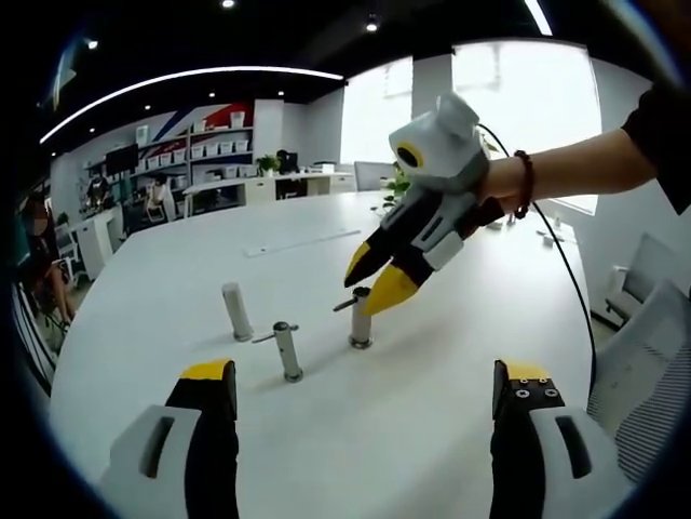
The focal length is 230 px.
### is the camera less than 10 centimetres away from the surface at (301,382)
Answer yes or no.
no

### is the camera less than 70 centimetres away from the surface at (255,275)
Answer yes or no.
yes

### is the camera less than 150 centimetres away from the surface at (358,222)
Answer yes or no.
yes

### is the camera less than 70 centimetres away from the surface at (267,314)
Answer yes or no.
yes

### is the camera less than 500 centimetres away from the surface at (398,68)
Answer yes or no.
yes

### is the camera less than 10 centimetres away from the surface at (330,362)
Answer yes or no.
no

